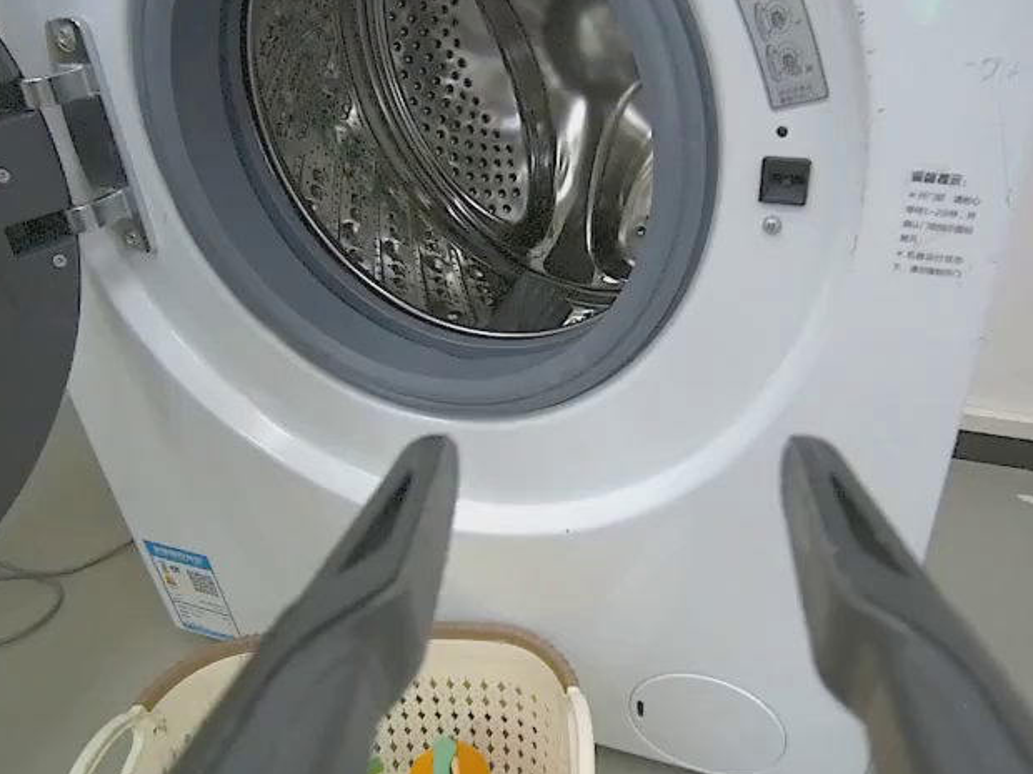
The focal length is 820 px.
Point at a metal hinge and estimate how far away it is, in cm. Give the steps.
Location: (62, 94)
Edges: (45, 35), (105, 229)
Size in the image = √((105 - 45)² + (229 - 35)²) = 203 px
True size ≈ 11.3 cm
Depth = focal length × true size / size in the image = 820 × 11.3 / 203 = 45.6 cm
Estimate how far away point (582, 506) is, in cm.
51.7
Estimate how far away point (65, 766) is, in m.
0.67
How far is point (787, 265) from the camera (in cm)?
40.0
